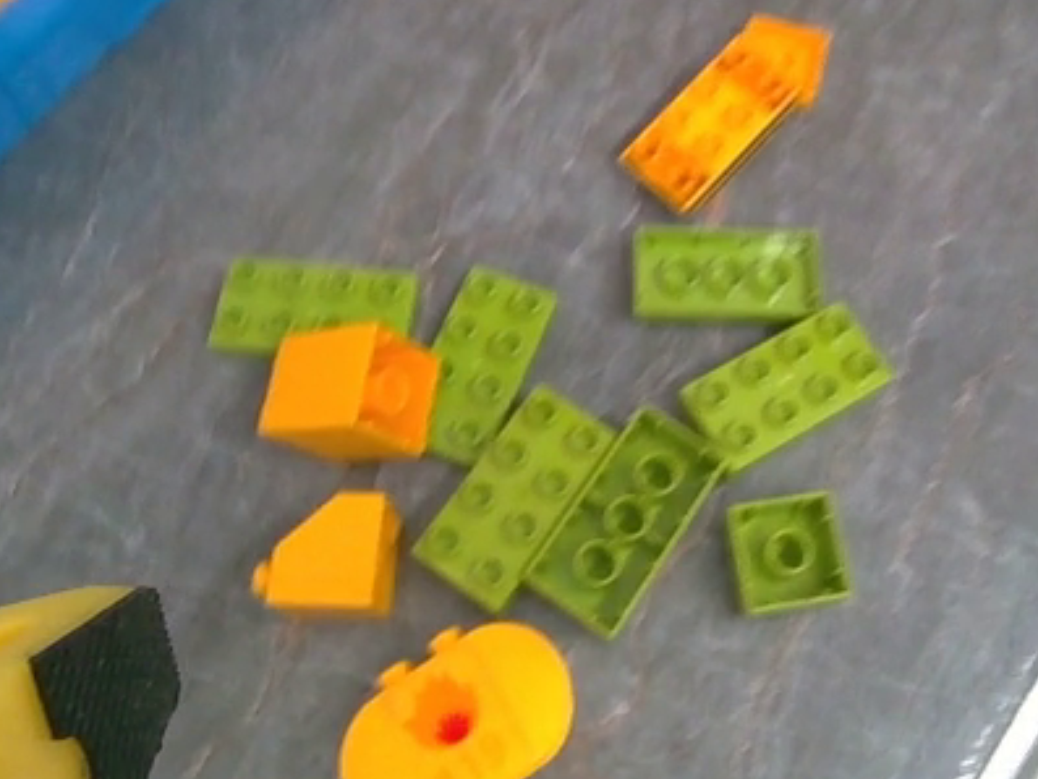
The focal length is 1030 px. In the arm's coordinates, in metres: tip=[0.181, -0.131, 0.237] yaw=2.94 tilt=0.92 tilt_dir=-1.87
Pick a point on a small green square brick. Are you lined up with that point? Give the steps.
Small green square brick: at (785, 555)
Going straight down, the gripper lands at: (585, 729)
Error right in the picture: about 0.060 m
Error up in the picture: about 0.049 m
Picture right, in the arm's axes = (cos(yaw), sin(yaw)) = (cos(2.94), sin(2.94)) = (-0.980, 0.200)
Picture up, in the arm's axes = (-sin(yaw), cos(yaw)) = (-0.200, -0.980)
Move = error right * picture right + error up * picture up = 0.060 * (-0.980, 0.200) + 0.049 * (-0.200, -0.980) = (-0.069, -0.036) m
Target = tip + move = (0.181, -0.131) + (-0.069, -0.036) = (0.112, -0.167) m
Length of the move = sqrt((-0.069)^2 + (-0.036)^2) = 0.078 m
Lined up (within 0.02 m)? 0.078 >= 0.02, so no
